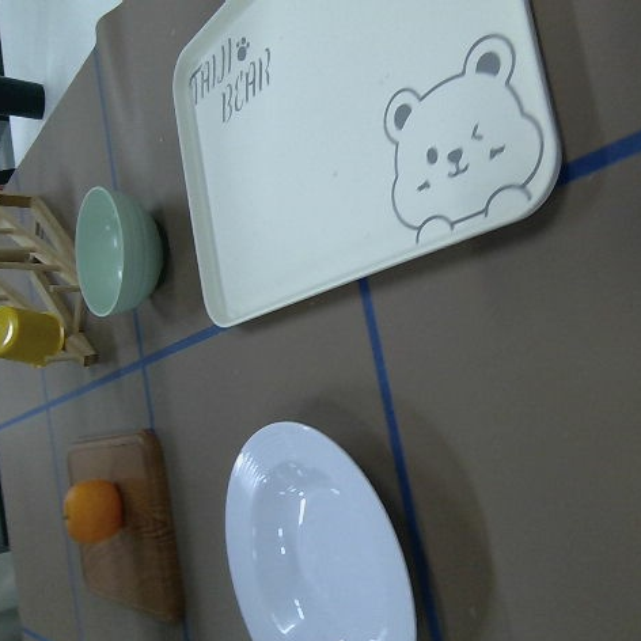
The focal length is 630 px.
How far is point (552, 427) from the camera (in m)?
0.34
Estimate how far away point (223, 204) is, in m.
0.57
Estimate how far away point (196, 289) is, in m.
0.62
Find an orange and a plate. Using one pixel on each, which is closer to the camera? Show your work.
Orange: at (93, 501), depth ≈ 73.0 cm
Plate: at (319, 577), depth ≈ 48.0 cm
Compare the depths: 48.0 < 73.0
Answer: plate
